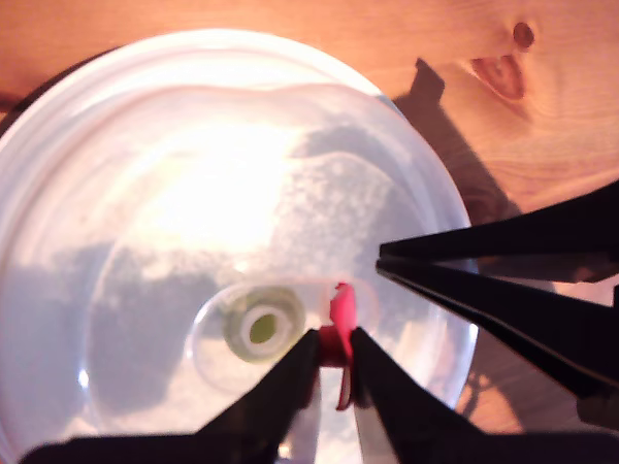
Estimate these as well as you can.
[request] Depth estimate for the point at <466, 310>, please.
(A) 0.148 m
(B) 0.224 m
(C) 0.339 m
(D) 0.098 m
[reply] A
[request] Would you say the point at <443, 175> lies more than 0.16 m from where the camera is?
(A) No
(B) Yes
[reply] B
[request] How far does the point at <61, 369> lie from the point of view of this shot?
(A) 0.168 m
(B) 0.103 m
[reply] A
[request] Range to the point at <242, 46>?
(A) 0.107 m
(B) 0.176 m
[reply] B
